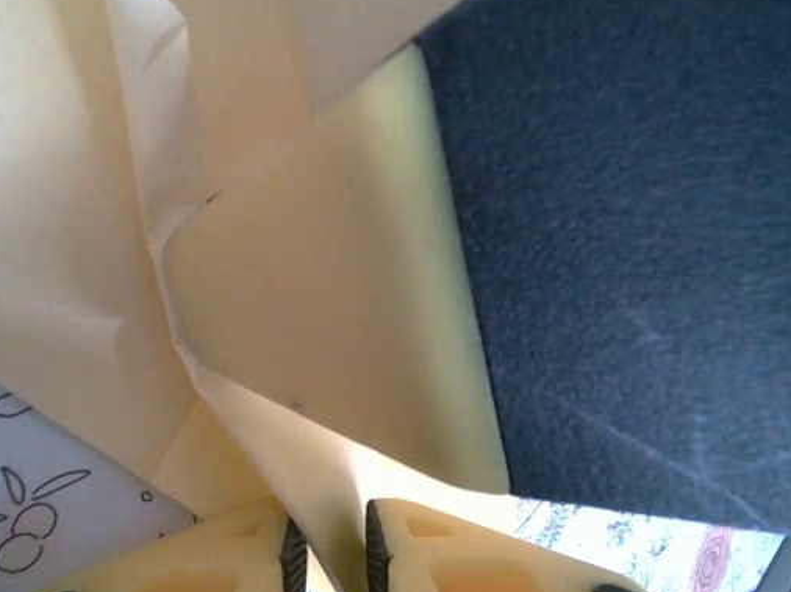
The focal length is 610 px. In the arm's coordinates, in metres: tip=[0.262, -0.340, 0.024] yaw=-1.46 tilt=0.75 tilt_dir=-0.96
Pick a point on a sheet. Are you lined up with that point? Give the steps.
Sheet: pixel (316, 474)
Spot straight below the gripper: (336, 525)
Error right in the picture ≈ -0.003 m
Error up in the picture ≈ 0.009 m
Picture right, in the arm's axes = (cos(yaw), sin(yaw)) = (cos(-1.46), sin(-1.46)) = (0.111, -0.994)
Picture up, in the arm's axes = (-sin(yaw), cos(yaw)) = (0.994, 0.111)
Move = error right · picture right + error up · picture up = -0.003 · (0.111, -0.994) + 0.009 · (0.994, 0.111) = (0.009, 0.004) m
New position = tip + move = (0.262, -0.340) + (0.009, 0.004) = (0.271, -0.336) m
Distance to move = √(0.009² + 0.004²) = 0.010 m
Lined up (within 0.02 m)? 0.010 < 0.02, so yes
